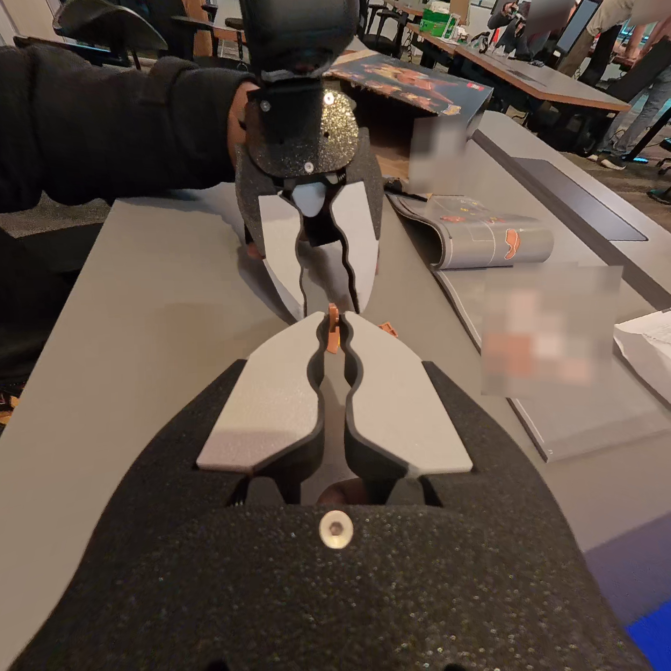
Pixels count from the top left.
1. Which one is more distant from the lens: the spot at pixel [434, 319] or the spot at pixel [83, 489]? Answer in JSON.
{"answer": "spot at pixel [434, 319]"}
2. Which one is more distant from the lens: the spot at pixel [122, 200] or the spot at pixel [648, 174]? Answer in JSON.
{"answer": "spot at pixel [648, 174]"}
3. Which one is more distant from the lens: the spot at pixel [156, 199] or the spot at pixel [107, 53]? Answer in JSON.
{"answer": "spot at pixel [107, 53]"}
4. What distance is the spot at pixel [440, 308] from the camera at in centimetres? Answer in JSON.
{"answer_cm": 26.5}
